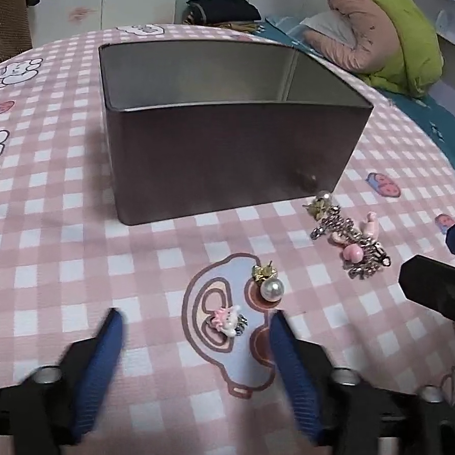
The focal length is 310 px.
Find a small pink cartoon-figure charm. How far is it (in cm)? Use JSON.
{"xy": [225, 321], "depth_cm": 13.5}
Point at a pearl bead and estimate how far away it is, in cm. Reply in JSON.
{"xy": [273, 286], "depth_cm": 13.9}
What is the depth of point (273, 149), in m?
0.149
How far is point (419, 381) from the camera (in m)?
0.117
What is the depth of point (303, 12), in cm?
147.3
